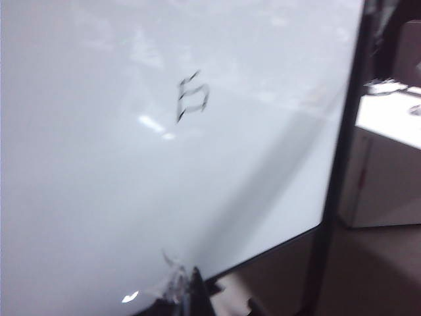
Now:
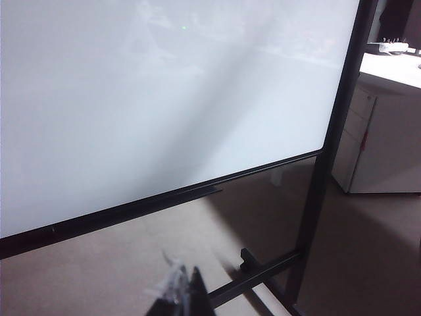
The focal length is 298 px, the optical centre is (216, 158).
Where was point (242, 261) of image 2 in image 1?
[248, 310]
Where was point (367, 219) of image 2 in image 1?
[371, 256]
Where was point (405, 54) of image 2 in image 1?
[396, 93]
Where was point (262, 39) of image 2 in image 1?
[256, 154]
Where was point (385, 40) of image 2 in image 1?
[375, 79]
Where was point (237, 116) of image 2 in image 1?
[237, 219]
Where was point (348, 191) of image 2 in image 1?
[351, 226]
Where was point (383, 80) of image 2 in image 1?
[375, 132]
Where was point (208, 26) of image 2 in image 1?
[206, 158]
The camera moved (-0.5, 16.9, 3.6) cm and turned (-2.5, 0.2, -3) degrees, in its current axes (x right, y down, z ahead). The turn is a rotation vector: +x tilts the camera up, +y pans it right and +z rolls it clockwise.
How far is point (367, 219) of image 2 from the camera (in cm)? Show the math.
Same point in image 1: (371, 256)
Lens distortion: small
With the camera's turn undone = (371, 256) rotated by (2.5, -0.2, 3) degrees = (363, 249)
Disparity in y = 249 − 219 = 30 px
Pixels from centre = 249 − 158 = 91 px
Depth = (focal length × move down − pixels from centre × move ahead) ÷ disparity = (298 × 16.9 − 91 × 3.6) ÷ 30 = (5036.2 − 327.6) ÷ 30 = 4708.6 ÷ 30 = 157.0 cm
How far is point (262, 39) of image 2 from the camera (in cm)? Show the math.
Same point in image 1: (256, 154)
Lens distortion: small
With the camera's turn undone = (256, 154) rotated by (2.5, -0.2, 3) degrees = (255, 143)
Disparity in y = 143 − 39 = 104 px
Pixels from centre = 143 − 158 = -15 px
Depth = (focal length × move down − pixels from centre × move ahead) ÷ disparity = (298 × 16.9 − (-15) × 3.6) ÷ 104 = (5036.2 − (-54)) ÷ 104 = 5090.2 ÷ 104 = 48.9 cm
